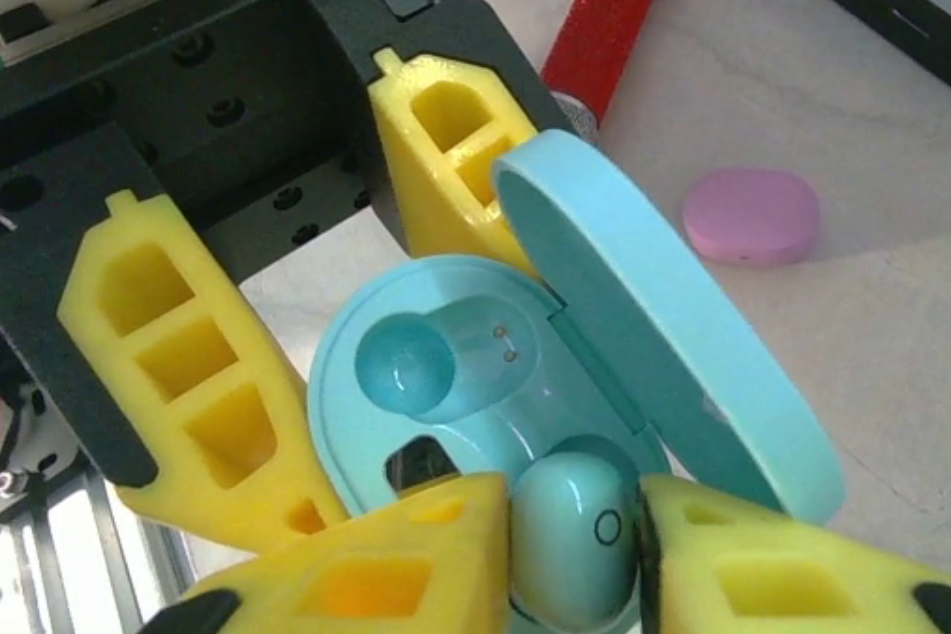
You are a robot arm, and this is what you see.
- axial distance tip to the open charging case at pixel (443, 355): 0.021 meters
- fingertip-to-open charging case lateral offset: 0.019 meters to the left
